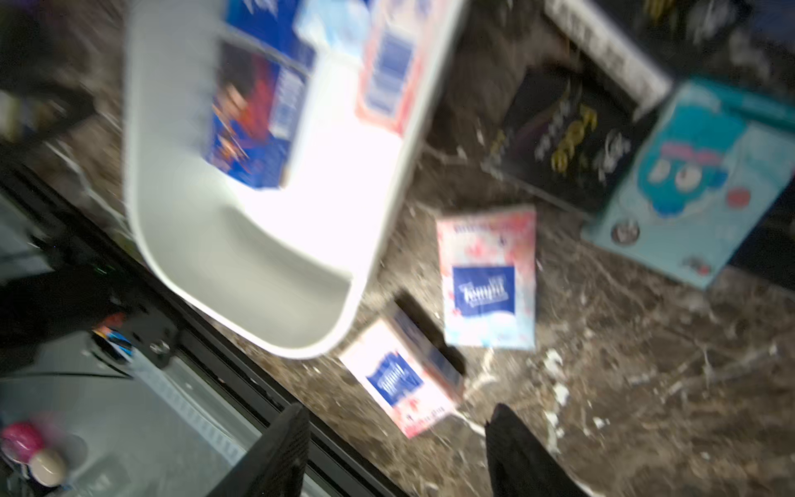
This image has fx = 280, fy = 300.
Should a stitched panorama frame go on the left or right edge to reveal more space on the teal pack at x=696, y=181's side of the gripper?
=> right
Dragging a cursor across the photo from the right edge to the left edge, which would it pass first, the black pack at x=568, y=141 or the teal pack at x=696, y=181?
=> the teal pack
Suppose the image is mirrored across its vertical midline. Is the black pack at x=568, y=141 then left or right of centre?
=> left
